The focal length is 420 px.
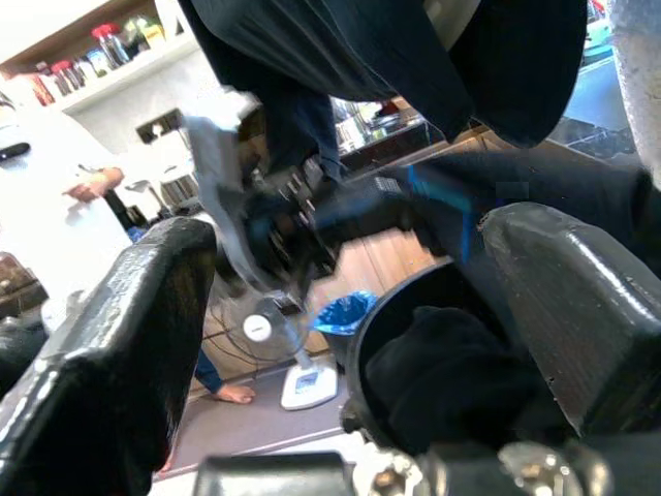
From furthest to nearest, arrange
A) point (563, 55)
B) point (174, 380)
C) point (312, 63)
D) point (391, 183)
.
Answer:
point (312, 63) → point (563, 55) → point (391, 183) → point (174, 380)

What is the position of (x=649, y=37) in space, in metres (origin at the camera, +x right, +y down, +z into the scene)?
(0.191, -0.117, 0.241)

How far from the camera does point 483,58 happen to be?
0.31 meters

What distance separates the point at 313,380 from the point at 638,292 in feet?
4.58

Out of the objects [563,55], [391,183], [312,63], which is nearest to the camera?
[391,183]

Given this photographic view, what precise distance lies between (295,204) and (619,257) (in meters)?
0.17

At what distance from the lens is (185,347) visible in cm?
7.4

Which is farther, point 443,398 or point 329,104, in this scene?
point 329,104

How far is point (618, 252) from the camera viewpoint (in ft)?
0.21

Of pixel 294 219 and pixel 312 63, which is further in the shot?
pixel 312 63

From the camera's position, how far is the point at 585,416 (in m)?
0.07

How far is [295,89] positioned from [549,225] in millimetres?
513

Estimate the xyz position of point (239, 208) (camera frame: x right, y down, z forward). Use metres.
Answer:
(-0.046, -0.016, 0.220)

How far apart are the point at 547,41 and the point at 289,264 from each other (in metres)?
0.24

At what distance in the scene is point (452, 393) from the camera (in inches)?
9.15

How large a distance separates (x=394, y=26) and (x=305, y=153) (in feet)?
0.94

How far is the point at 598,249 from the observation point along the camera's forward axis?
0.07 m

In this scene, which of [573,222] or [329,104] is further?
[329,104]

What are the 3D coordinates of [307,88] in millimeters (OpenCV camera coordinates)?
(-24, -200, 552)

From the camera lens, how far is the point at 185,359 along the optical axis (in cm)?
7.4

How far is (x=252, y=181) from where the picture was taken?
22.3cm

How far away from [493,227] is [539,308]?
0.073 ft

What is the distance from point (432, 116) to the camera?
0.902 ft
